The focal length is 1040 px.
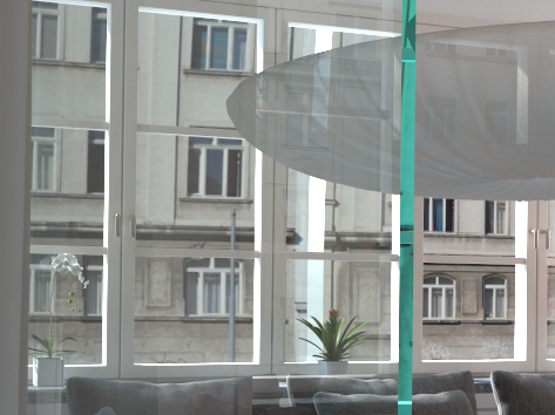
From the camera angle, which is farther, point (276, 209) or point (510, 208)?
point (510, 208)

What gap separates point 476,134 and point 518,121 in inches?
3.5

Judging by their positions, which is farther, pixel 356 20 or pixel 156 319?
pixel 156 319

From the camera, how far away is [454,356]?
52485mm

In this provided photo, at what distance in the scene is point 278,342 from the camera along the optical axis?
2.44 feet

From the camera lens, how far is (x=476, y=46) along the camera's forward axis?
1742 millimetres

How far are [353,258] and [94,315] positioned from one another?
803mm

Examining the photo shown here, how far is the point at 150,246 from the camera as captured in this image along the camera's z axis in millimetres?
1099

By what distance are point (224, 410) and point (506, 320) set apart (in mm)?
52978

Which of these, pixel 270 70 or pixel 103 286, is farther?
pixel 103 286

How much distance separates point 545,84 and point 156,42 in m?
0.86

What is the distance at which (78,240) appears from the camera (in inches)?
59.1

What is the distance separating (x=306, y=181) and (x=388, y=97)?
0.12 m

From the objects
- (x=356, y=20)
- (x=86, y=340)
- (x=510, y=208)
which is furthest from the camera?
(x=510, y=208)

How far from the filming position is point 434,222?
5377 cm

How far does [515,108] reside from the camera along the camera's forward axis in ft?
5.92

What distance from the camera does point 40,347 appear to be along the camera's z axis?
182 centimetres

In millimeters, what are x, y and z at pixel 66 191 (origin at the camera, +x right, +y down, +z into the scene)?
(-329, -24, 1609)

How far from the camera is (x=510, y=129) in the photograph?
6.10 feet

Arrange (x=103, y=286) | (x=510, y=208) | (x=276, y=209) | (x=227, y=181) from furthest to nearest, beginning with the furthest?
(x=510, y=208), (x=103, y=286), (x=227, y=181), (x=276, y=209)

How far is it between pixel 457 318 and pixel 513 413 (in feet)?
162

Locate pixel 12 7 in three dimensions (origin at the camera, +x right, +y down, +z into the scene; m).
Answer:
(-0.41, -0.31, 1.60)

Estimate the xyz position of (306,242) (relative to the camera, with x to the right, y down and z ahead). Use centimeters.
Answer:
(2, 2, 70)
